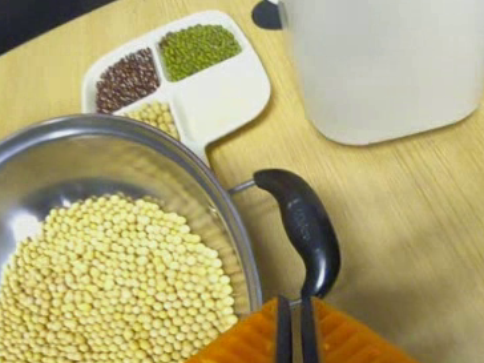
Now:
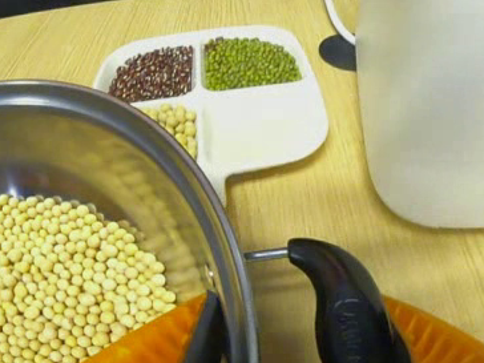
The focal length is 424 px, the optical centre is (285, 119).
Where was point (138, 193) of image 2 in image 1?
[149, 172]
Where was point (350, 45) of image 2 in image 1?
[274, 6]
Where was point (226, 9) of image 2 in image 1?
[167, 3]
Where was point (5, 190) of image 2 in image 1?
[56, 203]
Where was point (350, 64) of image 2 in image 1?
[278, 24]
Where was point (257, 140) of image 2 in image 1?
[220, 111]
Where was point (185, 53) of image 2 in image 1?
[145, 55]
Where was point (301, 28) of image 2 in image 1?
[232, 3]
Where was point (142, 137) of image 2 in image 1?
[136, 135]
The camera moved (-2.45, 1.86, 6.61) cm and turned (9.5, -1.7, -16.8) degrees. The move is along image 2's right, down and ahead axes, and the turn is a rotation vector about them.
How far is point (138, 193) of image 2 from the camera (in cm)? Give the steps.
Match in image 1: (149, 172)
Lens distortion: too large to triangulate
Estimated depth ≈ 18.0 cm
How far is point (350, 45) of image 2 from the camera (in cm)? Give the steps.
Match in image 1: (274, 6)
Lens distortion: too large to triangulate
Estimated depth ≈ 33.5 cm
